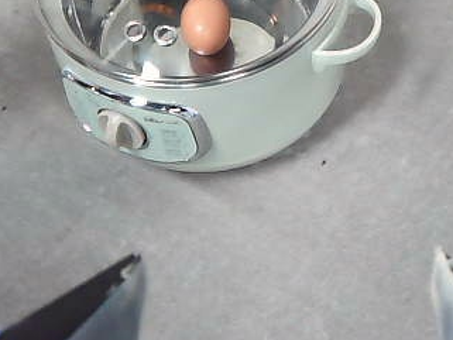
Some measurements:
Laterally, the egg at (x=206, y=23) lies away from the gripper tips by 7.5 centimeters left.
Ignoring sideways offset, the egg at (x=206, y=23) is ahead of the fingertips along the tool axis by 40.4 centimeters.
